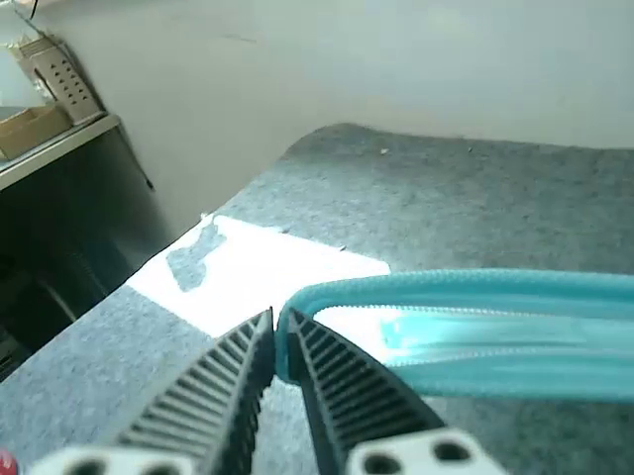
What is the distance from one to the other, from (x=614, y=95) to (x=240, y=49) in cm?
47.6

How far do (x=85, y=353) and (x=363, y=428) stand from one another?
0.33 metres

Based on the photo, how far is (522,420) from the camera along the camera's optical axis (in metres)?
0.23

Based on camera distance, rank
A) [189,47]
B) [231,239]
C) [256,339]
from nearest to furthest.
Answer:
1. [256,339]
2. [231,239]
3. [189,47]

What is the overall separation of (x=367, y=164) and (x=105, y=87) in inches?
24.88

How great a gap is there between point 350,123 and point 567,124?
0.878 ft

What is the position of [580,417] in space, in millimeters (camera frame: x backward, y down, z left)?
(-229, 91, -135)

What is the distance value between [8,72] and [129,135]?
0.29 meters

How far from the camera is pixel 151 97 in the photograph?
82.1 centimetres

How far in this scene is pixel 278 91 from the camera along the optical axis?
66.8cm

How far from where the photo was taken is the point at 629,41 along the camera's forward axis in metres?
0.40

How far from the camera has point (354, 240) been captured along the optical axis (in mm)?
376

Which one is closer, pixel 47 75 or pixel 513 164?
pixel 513 164

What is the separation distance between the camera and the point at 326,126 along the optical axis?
25.68 inches

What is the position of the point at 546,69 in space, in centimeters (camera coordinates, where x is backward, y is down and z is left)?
(-44.7, -17.0, -22.9)

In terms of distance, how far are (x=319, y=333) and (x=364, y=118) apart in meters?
0.53

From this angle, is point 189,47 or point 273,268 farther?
point 189,47

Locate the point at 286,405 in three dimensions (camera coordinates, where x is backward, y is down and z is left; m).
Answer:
(-0.275, 0.101, 0.018)

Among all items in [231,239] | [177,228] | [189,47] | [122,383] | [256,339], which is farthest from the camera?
[177,228]

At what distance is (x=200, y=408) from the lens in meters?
0.09

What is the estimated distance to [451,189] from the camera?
41.9 centimetres

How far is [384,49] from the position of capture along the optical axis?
528 millimetres
